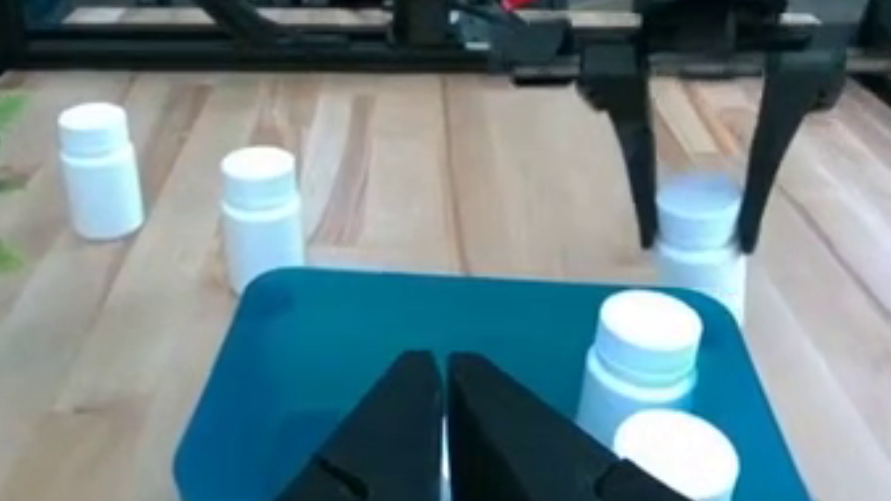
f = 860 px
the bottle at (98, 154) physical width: 40 mm.
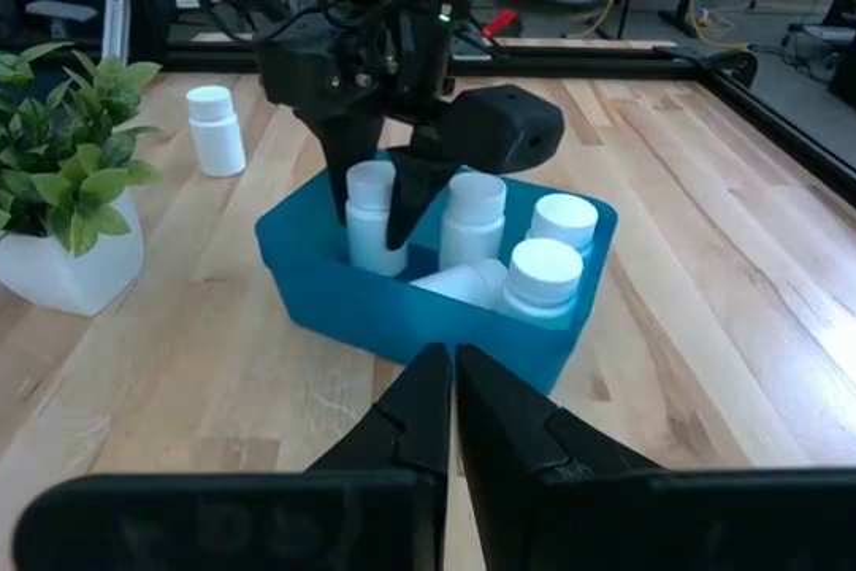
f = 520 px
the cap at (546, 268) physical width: 33 mm.
